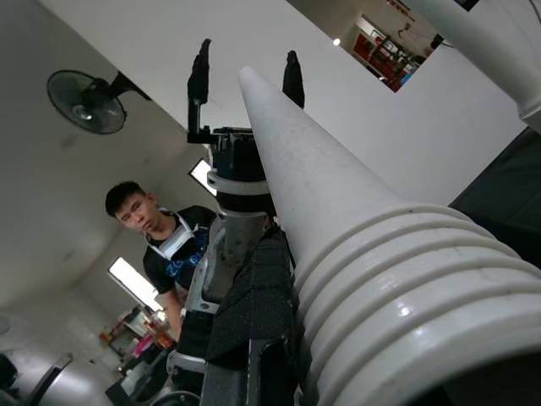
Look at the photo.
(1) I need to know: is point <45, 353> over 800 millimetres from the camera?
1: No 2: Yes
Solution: 1: No
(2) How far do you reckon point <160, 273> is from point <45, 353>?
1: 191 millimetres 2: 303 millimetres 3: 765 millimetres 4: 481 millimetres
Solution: 3: 765 millimetres
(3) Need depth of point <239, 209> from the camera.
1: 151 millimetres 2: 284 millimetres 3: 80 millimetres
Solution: 2: 284 millimetres
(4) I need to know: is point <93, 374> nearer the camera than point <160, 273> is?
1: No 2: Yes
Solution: 2: Yes
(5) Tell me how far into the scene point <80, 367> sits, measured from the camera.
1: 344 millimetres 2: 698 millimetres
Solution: 1: 344 millimetres
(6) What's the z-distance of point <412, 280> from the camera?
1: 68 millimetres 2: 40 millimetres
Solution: 1: 68 millimetres
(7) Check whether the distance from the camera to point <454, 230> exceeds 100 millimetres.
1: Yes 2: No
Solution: 2: No
